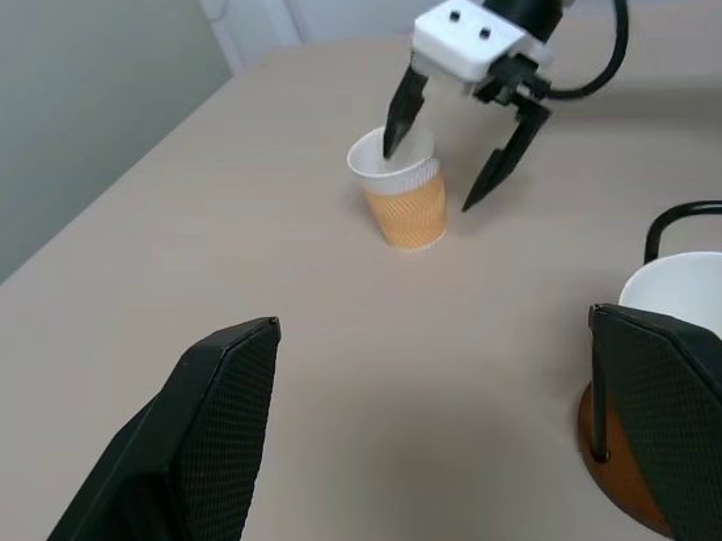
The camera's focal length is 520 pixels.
farther target (the point at x=151, y=64, the point at x=493, y=174) - The point at x=151, y=64
the point at x=602, y=456 depth from viewpoint - 26cm
the point at x=389, y=383 camera distance - 34cm
nearest pick (the point at x=502, y=25, the point at x=374, y=315) - The point at x=502, y=25
sensor-to-point at x=404, y=91 distance - 35cm
straight-line distance the point at x=404, y=91 to the point at x=602, y=456 - 25cm
the point at x=374, y=315 distance from the point at x=493, y=174 - 13cm
